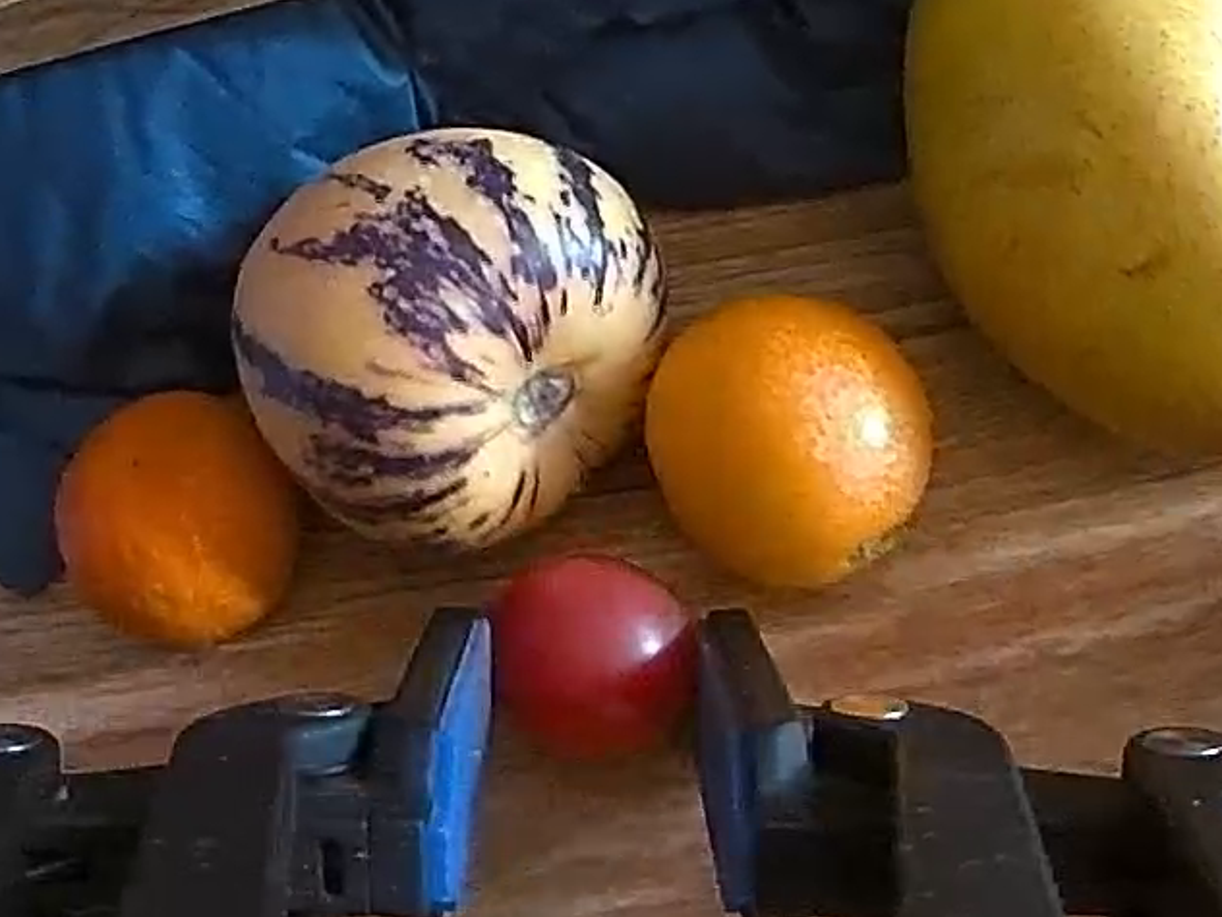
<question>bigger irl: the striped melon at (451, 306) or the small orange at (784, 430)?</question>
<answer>the striped melon</answer>
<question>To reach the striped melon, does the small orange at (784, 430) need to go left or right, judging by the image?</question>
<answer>left</answer>
